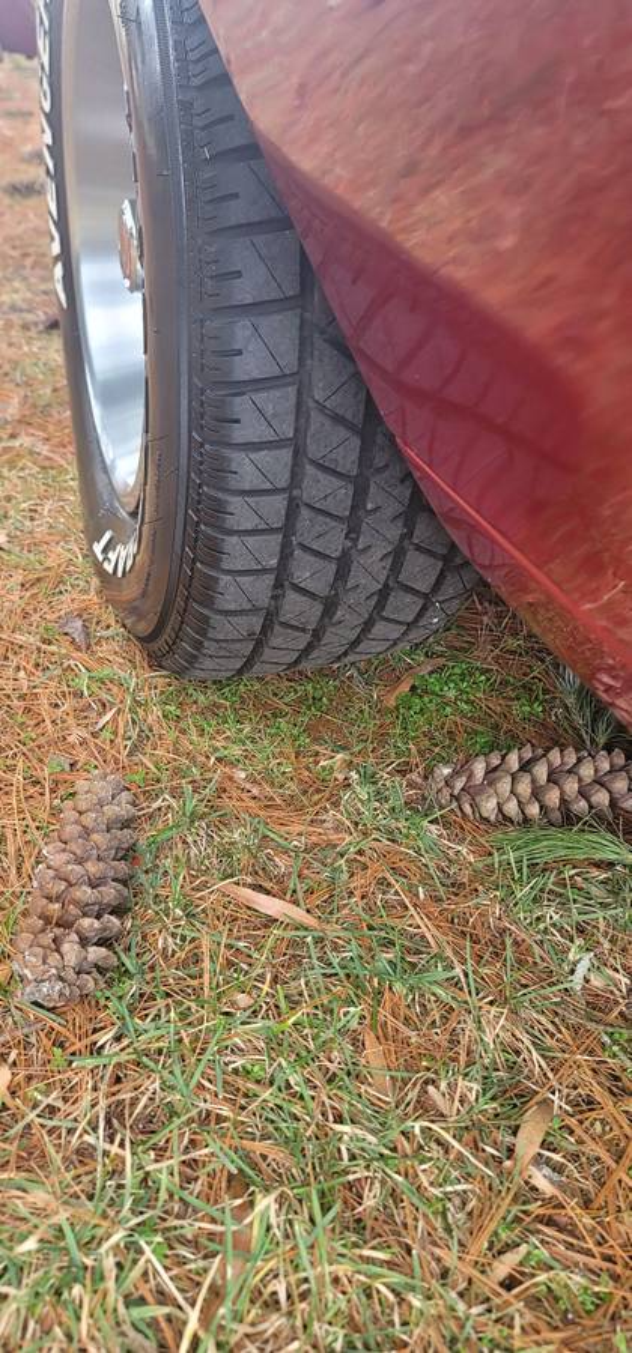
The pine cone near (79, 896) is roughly 2.1 inches across.
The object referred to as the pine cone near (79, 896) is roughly 5.2 inches long.
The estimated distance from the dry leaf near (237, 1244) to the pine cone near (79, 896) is 7.9 inches.
